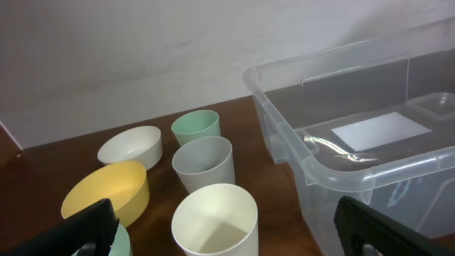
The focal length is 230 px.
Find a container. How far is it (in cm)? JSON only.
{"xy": [354, 102], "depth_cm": 41.8}
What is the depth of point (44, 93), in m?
0.574
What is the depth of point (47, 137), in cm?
63.1
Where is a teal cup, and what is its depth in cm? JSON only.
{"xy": [196, 124], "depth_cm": 39.9}
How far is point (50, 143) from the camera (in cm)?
62.9
